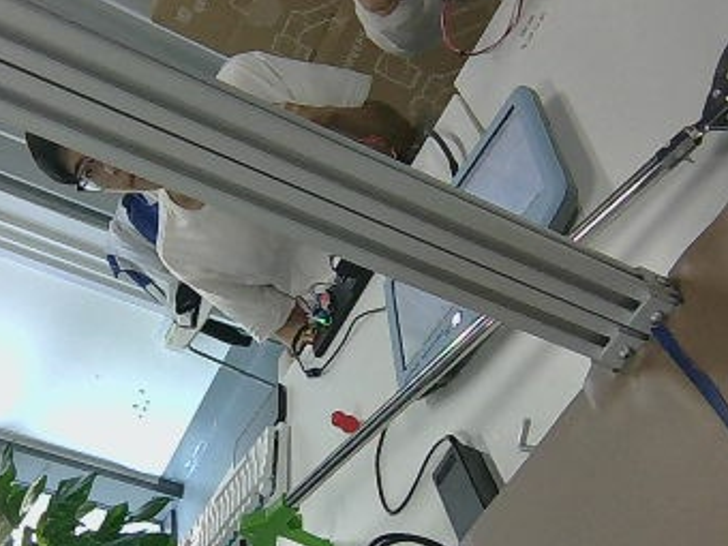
Is the separation between the point at (643, 105) and the camera under 400 millimetres? No.
is the point at (508, 502) further away than 310 millimetres from cam Yes.
what depth is the point at (630, 91) at 945 millimetres.
Compute the depth of the point at (354, 213) in camera coordinates. 582 millimetres.
Determine whether the point at (281, 521) or the point at (669, 146) is closer to the camera. The point at (669, 146).
